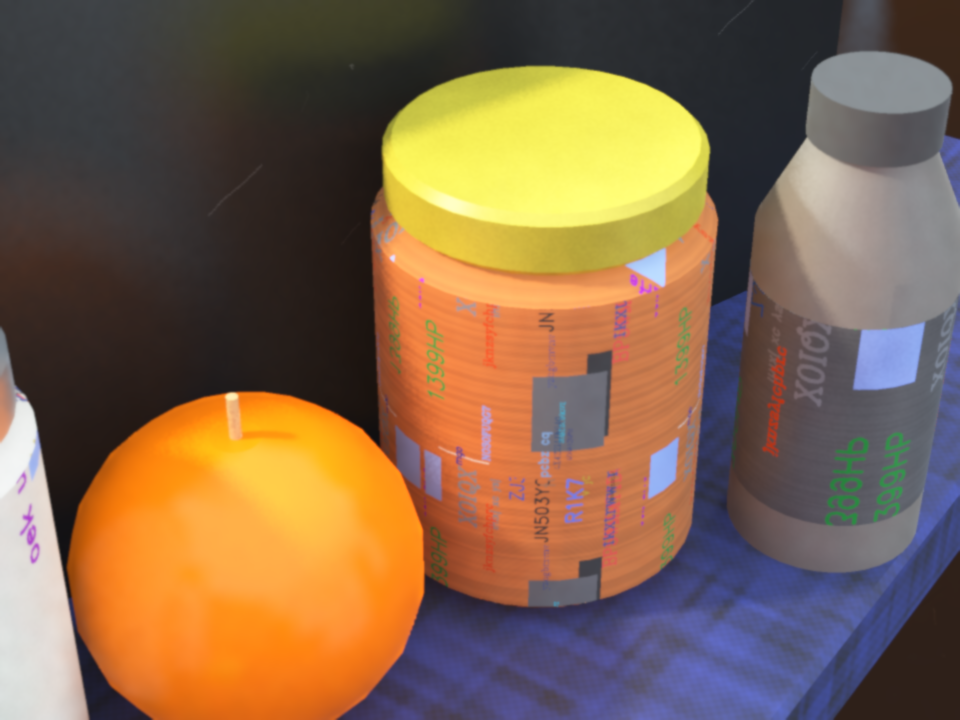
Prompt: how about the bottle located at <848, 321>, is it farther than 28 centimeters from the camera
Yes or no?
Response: Yes

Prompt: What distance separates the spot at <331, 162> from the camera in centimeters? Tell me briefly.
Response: 42.1 centimeters, roughly.

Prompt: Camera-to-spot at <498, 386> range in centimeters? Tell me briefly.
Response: It's about 38.8 centimeters away.

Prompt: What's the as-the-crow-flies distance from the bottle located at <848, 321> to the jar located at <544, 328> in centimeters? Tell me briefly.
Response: Roughly 7.2 centimeters.

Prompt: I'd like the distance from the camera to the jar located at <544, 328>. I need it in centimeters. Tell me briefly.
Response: About 37.8 centimeters.

